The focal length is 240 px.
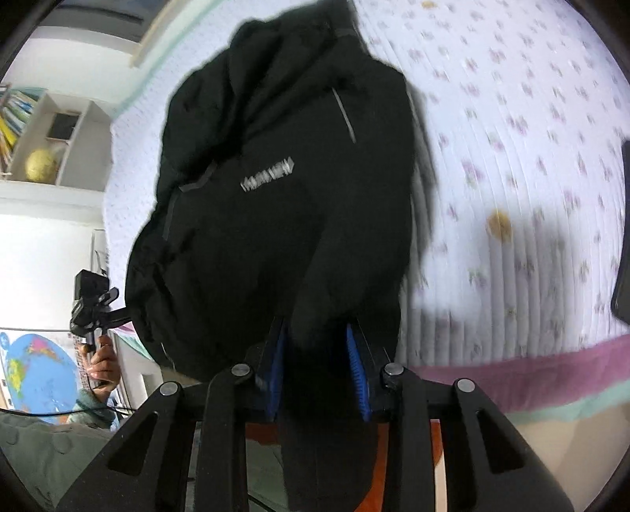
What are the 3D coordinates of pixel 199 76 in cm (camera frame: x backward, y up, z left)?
(-25.7, 29.0, 17.0)

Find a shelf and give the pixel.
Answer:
[51,138]

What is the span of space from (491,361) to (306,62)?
323mm

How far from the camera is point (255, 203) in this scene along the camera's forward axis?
8.82 inches

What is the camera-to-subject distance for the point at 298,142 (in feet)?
0.661

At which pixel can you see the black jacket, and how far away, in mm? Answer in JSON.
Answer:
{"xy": [284, 205], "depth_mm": 207}

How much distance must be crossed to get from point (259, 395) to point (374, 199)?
0.385 feet

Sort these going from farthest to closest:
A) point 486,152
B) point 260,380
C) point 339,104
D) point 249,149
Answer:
point 249,149, point 339,104, point 486,152, point 260,380

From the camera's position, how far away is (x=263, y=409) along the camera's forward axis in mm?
62

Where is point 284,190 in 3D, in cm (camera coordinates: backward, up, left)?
(-20.8, 6.7, 2.3)

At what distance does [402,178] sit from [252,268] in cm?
14.8

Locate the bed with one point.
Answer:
[531,158]

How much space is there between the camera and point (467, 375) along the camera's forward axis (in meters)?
0.131

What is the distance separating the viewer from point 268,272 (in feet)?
0.695

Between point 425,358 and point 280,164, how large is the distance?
0.205 m

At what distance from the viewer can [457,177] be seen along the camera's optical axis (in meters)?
0.141

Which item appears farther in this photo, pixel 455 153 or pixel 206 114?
pixel 206 114

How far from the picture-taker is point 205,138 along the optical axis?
0.927 ft

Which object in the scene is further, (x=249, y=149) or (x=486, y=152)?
(x=249, y=149)

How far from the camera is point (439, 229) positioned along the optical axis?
0.150m
